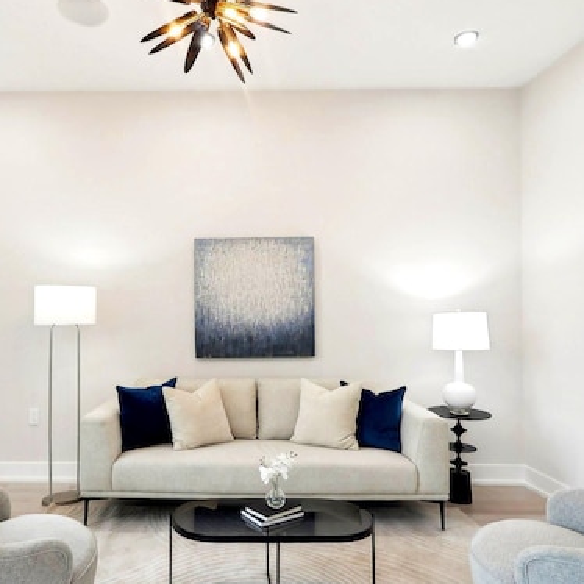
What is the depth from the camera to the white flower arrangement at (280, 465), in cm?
220.7
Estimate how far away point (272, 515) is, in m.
2.191
